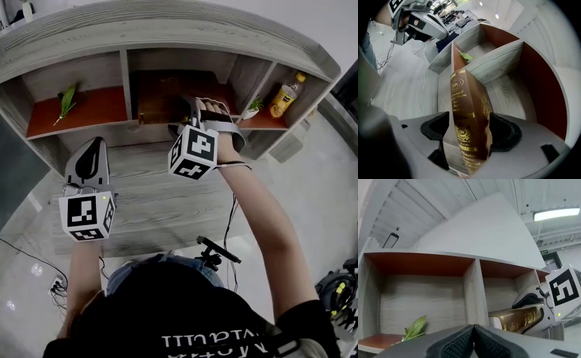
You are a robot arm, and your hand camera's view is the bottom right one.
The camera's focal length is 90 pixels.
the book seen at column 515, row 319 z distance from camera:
16.4 centimeters
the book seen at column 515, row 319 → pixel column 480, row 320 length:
8.6 centimeters
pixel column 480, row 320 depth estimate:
18.2 centimeters
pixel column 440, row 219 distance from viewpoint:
173.1 centimeters
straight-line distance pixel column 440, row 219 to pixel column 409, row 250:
190.4 centimeters
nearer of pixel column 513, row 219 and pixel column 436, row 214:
Pixel column 513, row 219
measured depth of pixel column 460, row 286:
32.3 centimeters
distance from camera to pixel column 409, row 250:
18.6 centimeters
